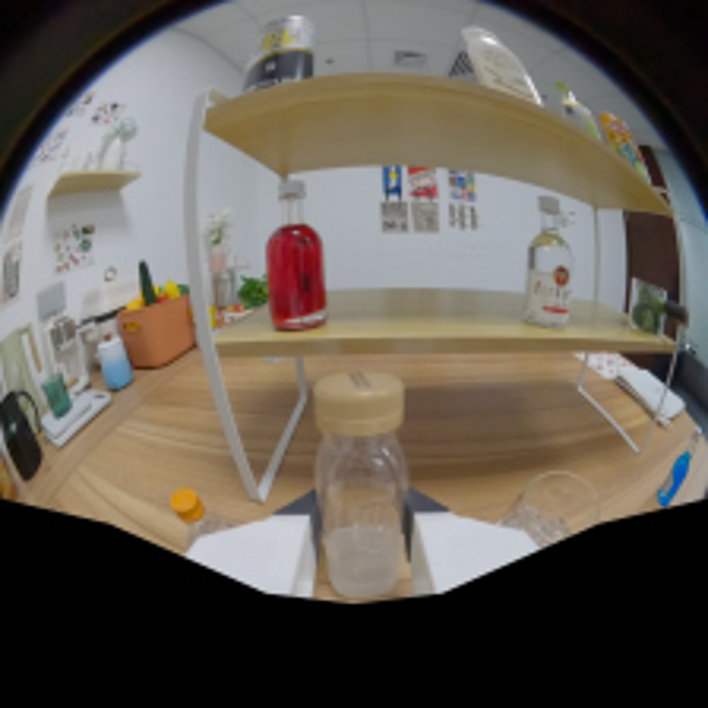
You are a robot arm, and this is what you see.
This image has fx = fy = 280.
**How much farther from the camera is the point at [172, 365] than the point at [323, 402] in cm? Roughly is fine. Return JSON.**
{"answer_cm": 47}

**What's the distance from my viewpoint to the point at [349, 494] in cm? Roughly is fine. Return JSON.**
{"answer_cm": 9}

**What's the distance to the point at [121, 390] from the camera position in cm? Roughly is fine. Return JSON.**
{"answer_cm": 43}

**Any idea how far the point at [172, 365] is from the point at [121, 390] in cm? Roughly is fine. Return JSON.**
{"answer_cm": 15}

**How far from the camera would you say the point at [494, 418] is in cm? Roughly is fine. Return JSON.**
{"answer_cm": 33}

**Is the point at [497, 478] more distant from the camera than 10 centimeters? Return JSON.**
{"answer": true}

